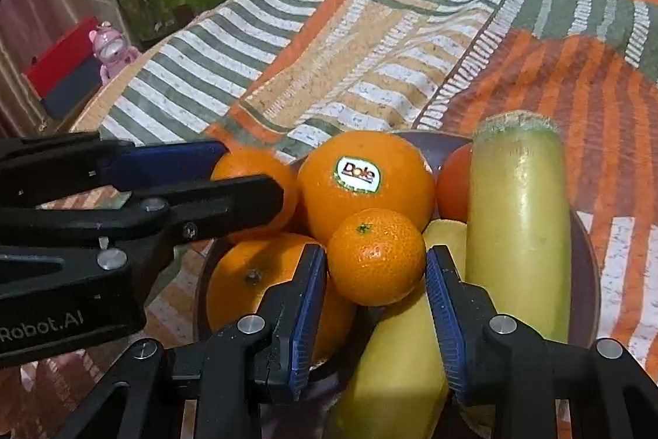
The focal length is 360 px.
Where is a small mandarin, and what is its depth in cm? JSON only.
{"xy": [378, 256], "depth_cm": 11.0}
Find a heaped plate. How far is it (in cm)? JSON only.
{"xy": [588, 250], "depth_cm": 13.9}
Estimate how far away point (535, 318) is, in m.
0.094
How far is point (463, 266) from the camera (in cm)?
13.0
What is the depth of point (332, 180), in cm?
14.6
